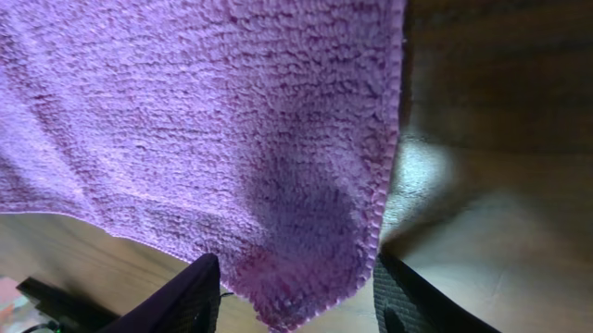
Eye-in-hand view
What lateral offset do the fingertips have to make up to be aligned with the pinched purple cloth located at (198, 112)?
2.8 cm left.
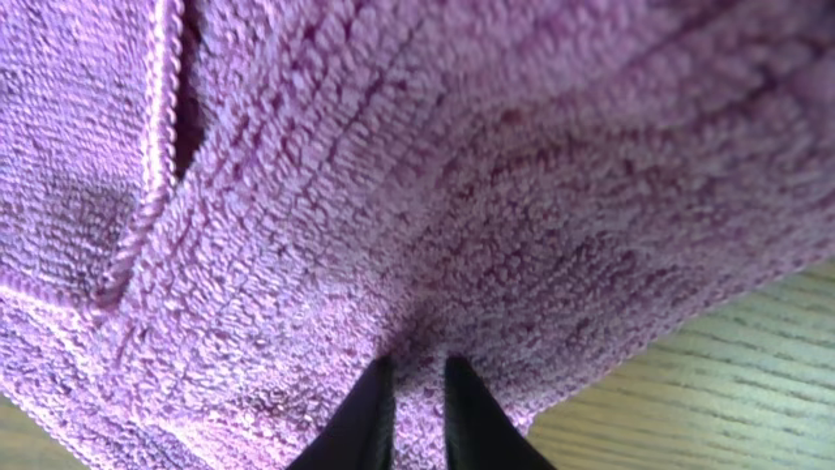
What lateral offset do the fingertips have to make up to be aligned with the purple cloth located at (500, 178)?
1.5 cm right.
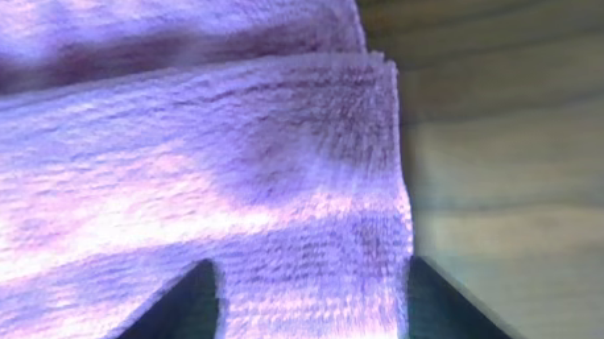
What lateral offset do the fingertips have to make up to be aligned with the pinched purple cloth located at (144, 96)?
4.9 cm left.
